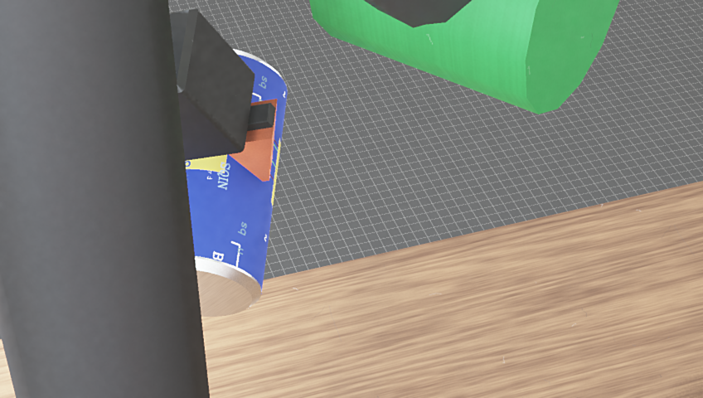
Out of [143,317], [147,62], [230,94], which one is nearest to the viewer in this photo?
[147,62]

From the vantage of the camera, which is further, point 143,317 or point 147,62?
point 143,317

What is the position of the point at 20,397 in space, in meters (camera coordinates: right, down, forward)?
(-0.098, 0.059, 0.406)

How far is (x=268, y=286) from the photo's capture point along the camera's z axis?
87.7 centimetres

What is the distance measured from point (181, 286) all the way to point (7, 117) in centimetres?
8.2

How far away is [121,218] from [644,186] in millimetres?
1676

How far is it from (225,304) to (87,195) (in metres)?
0.331

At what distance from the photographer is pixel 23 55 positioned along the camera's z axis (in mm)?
309

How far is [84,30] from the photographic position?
309 mm

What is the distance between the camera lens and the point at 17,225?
13.59 inches

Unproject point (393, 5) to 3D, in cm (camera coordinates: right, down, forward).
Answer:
(1.3, -6.0, 42.1)

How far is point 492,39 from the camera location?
1.396ft

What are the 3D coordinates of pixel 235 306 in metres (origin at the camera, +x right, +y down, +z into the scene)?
(-0.057, 0.052, 0.665)

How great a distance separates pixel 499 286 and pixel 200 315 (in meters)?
0.495

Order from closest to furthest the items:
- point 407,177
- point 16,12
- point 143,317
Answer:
point 16,12
point 143,317
point 407,177

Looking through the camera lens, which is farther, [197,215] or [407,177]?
[407,177]

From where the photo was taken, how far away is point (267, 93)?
2.238 ft

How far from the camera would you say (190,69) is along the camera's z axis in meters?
0.573

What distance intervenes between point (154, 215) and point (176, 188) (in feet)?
0.035

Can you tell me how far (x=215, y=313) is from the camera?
0.676m

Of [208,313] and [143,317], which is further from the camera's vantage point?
[208,313]

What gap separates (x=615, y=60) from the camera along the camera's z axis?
219.6cm

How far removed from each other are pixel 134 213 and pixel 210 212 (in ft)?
0.954
